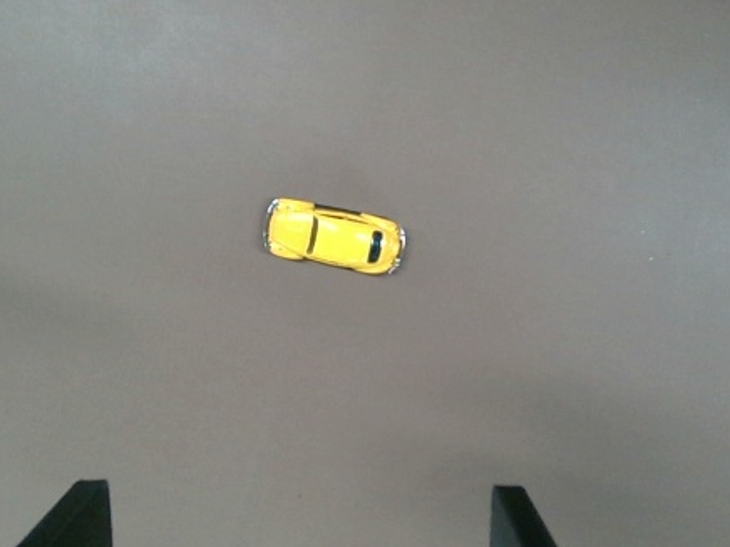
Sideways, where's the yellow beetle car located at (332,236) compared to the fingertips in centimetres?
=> right 0.1
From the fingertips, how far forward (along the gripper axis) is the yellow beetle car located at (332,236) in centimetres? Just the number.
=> 33.9
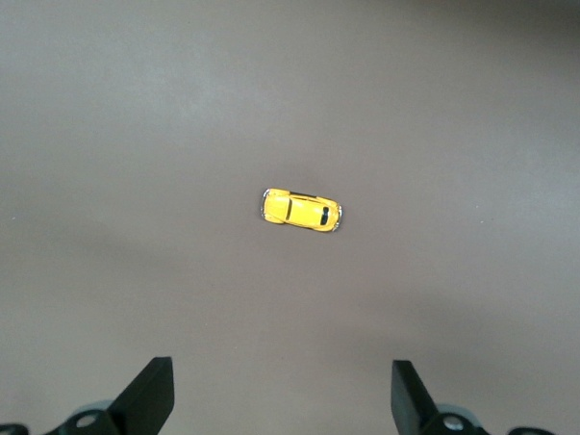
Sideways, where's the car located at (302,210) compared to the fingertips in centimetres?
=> right 0.4
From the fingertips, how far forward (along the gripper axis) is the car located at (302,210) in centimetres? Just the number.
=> 34.5
